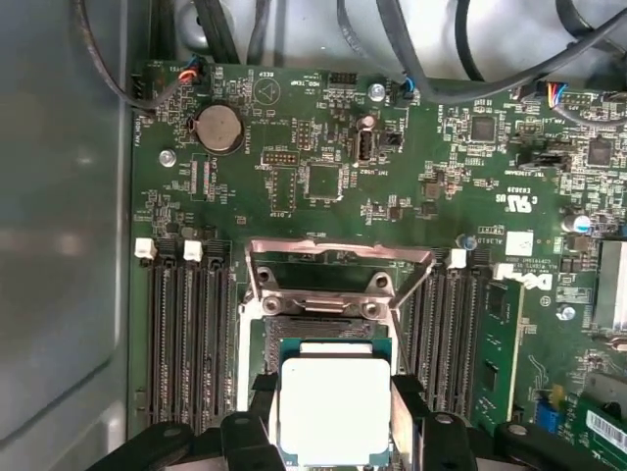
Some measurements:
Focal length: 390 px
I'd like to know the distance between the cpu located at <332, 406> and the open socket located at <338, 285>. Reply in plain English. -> They're about 2.3 inches apart.
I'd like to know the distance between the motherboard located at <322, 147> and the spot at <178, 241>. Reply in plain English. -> They're about 3.1 inches apart.
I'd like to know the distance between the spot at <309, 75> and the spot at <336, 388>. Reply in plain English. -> They're about 5.4 inches apart.
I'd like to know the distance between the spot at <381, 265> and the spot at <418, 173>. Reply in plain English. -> They're about 1.9 inches apart.
